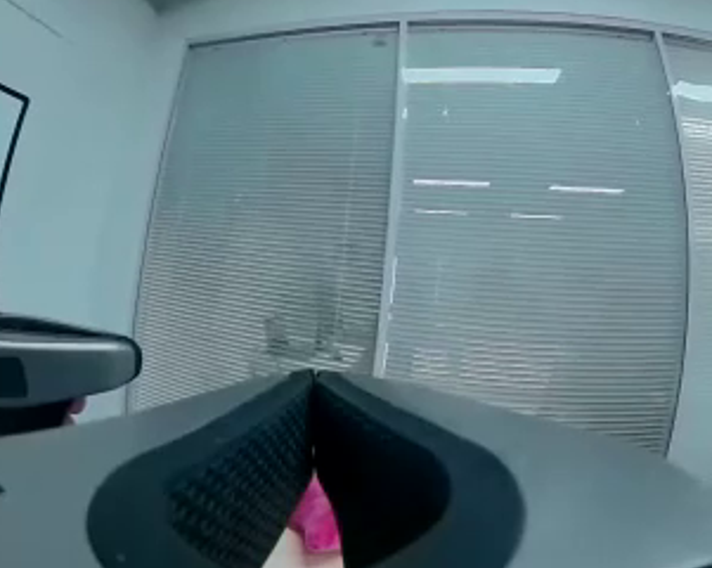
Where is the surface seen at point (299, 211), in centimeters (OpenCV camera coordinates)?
(-23.4, -29.4, 144.9)

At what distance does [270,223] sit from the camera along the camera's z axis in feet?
4.838

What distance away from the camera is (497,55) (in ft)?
4.081

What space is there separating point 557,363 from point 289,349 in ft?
3.261

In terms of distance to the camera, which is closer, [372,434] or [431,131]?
[372,434]

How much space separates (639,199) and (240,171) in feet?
5.410

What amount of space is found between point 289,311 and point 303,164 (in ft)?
2.027

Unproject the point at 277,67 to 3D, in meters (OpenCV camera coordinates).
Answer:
(-0.361, -1.019, 1.454)

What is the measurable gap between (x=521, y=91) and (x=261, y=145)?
1.141 meters

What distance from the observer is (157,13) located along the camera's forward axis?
62.38 inches

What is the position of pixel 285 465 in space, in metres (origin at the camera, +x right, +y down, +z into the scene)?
(-0.017, 0.047, 0.090)

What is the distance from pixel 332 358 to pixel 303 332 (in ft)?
0.495

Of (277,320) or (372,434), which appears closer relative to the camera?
(372,434)

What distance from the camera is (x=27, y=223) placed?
3.905ft

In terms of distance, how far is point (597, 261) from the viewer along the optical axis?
1209mm

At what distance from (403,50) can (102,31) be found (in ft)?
5.308

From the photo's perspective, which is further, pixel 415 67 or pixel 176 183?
pixel 176 183

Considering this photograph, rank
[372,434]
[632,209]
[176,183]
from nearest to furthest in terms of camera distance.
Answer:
[372,434] → [632,209] → [176,183]

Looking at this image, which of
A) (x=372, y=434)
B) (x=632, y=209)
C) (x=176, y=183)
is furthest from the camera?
(x=176, y=183)

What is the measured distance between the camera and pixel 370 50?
4.472 ft

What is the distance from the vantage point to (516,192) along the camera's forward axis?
1259mm

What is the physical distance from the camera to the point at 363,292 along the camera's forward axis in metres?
1.403

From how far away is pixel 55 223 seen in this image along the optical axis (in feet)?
4.338
